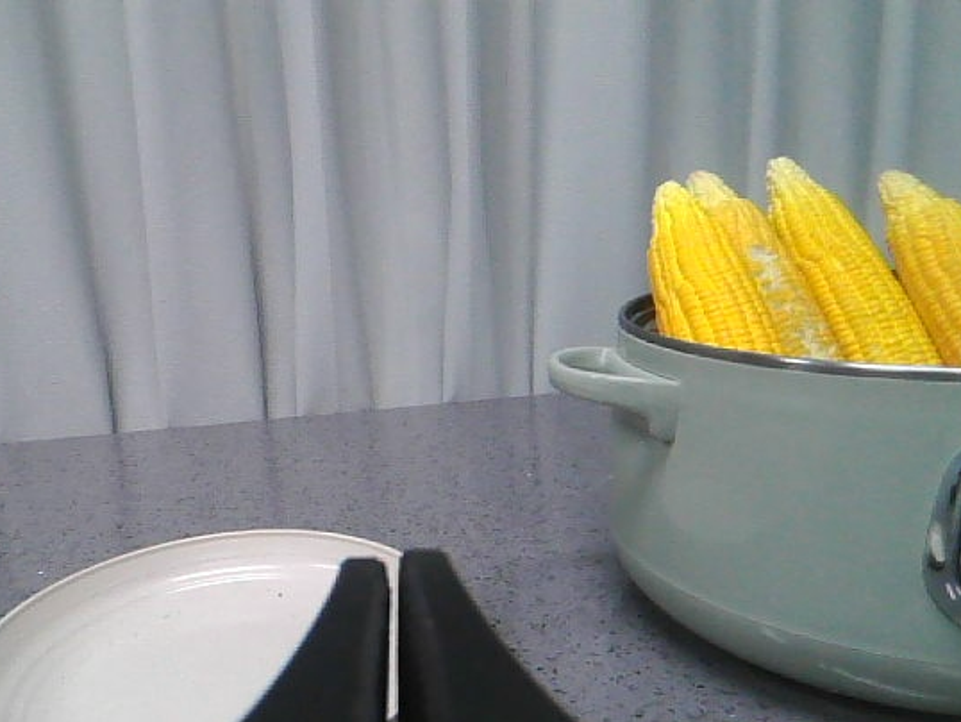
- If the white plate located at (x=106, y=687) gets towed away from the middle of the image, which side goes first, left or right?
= left
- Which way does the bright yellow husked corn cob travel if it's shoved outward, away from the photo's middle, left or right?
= right
